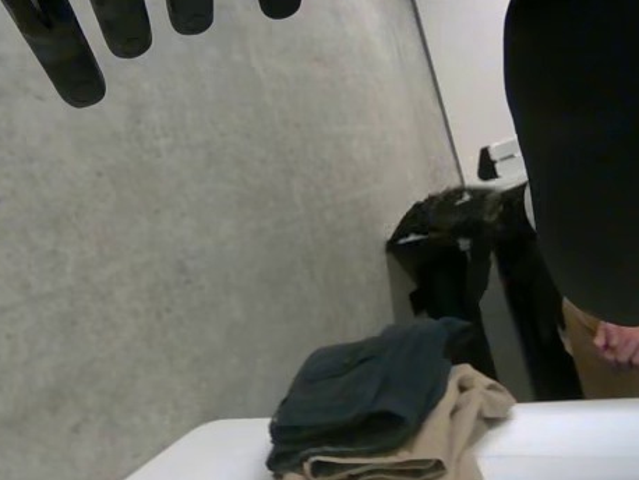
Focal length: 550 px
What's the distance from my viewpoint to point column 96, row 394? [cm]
I'd estimate 80.6 cm.
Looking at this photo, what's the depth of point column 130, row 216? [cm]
It's roughly 92.4 cm from the lens.
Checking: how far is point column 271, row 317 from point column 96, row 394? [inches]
Estimated: 18.3 in.
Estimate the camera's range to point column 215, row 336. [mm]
It's about 1047 mm away.
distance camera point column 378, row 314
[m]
Point column 378, row 314 sits about 1.673 m away.
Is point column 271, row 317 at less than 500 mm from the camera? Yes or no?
no
